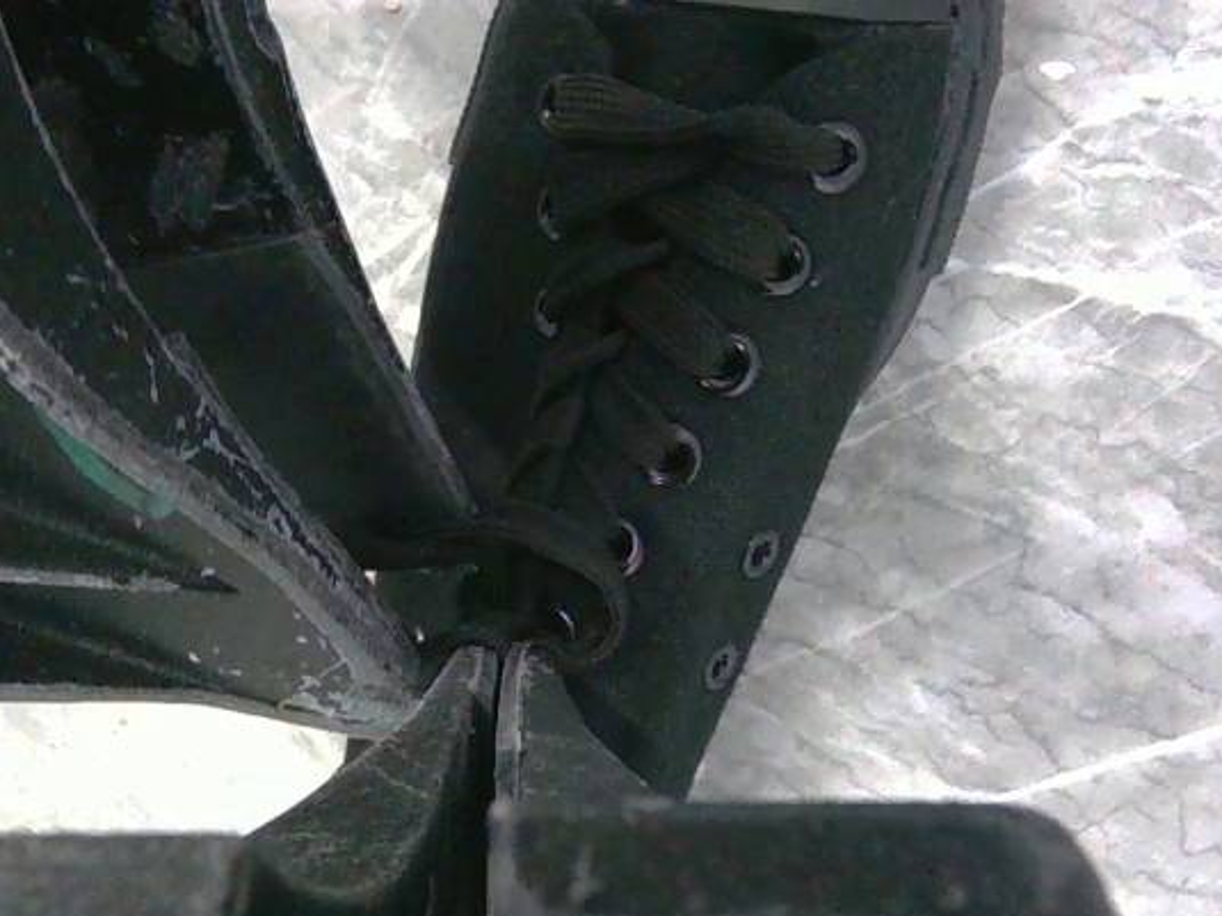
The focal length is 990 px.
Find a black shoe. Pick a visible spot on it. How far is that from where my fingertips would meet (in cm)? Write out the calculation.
Where the fingertips would meet: at (509, 668), depth ≈ 14.9 cm
Black shoe: at (713, 149), depth ≈ 14.5 cm
Forward = object depth - fingertip depth = 14.5 - 14.9 = -0.4 cm
Right of the fingertips ≈ 3.0 cm
Down from the fingertips ≈ -7.6 cm
Distance = sqrt(forward^2 + right^2 + down^2) = sqrt((-0.4)^2 + 3.0^2 + (-7.6)^2) = 8.2 cm
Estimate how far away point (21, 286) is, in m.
0.07
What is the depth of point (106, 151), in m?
0.11
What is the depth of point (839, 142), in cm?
14.1
